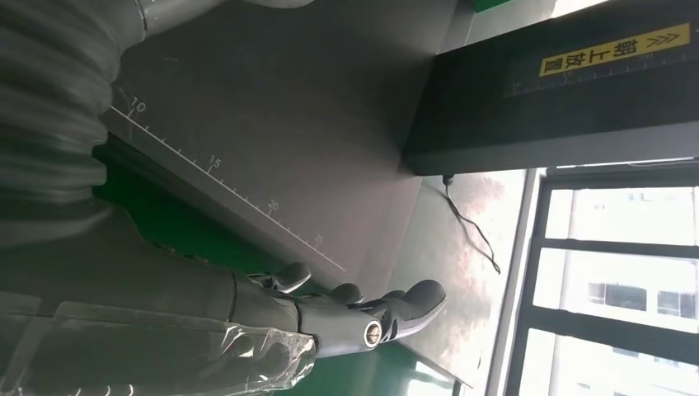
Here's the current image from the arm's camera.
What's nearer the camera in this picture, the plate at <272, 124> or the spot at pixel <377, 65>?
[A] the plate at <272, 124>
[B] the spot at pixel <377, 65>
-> [A]
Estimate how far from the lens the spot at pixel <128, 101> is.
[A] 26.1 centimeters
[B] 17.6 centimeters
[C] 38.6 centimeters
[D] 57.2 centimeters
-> [B]
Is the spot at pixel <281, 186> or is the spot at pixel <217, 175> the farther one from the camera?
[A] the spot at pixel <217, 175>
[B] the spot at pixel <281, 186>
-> [B]
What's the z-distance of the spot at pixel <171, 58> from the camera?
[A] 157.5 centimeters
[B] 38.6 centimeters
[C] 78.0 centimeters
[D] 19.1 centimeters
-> [D]
